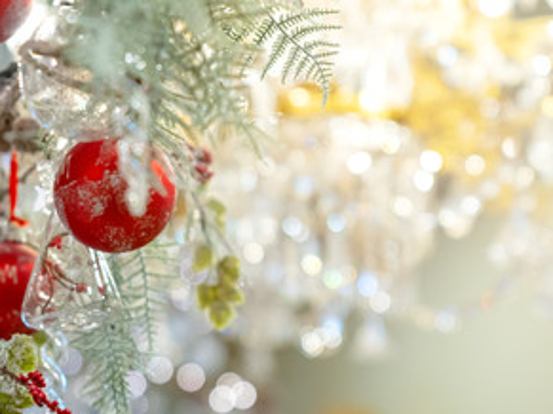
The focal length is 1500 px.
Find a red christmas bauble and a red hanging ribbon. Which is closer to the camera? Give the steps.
Red christmas bauble: pixel (107, 200), depth ≈ 93.9 cm
Red hanging ribbon: pixel (14, 188), depth ≈ 105.3 cm
Compare the depths: 93.9 < 105.3
Closer: red christmas bauble
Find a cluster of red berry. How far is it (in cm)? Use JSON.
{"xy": [44, 399], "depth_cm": 97.7}
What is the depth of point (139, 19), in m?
0.818
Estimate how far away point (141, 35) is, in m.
0.817
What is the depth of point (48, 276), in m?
0.997
